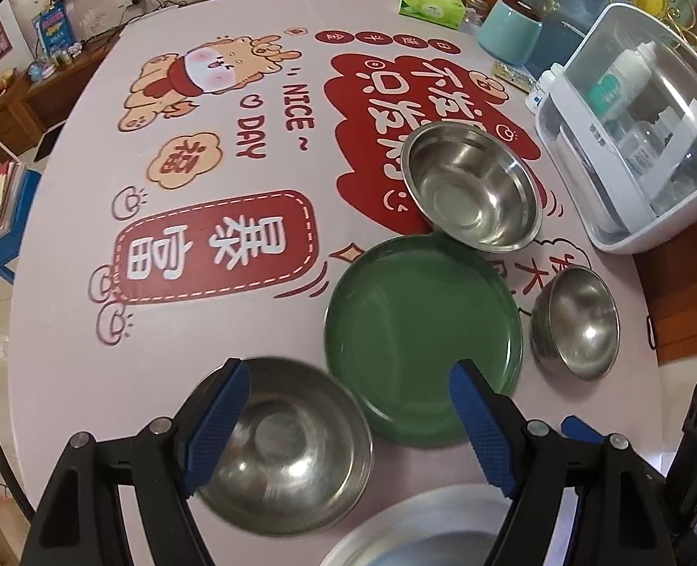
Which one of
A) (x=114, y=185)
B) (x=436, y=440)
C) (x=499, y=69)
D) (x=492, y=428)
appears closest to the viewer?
(x=492, y=428)

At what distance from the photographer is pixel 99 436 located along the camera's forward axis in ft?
0.63

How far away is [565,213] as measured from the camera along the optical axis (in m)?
0.33

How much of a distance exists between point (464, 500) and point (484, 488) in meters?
0.02

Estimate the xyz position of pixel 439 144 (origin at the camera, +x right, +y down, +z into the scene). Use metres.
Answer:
(0.093, -0.143, 0.288)

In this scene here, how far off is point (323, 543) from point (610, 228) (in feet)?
1.49

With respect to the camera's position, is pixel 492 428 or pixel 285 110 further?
pixel 285 110

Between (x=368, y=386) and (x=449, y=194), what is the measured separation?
20.8 centimetres

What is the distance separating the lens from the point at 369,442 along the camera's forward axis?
166 mm

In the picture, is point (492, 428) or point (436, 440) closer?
point (492, 428)

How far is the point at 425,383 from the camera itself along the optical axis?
0.791ft

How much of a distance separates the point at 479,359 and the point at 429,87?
0.37 meters

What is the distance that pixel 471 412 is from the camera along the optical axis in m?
0.09

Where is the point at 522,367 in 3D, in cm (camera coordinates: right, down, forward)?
(16.8, 8.2, 25.9)

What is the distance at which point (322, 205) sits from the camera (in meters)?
0.29

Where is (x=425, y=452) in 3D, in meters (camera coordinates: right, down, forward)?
(0.065, 0.142, 0.227)

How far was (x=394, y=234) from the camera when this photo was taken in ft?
0.94

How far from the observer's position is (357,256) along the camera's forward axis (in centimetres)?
27.5

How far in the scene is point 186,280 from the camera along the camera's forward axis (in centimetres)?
25.1

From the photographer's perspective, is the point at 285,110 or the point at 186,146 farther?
the point at 285,110

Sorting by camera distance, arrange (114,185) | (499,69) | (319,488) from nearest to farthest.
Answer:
(319,488)
(114,185)
(499,69)

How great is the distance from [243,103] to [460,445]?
1.438 feet

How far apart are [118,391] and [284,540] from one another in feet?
0.64
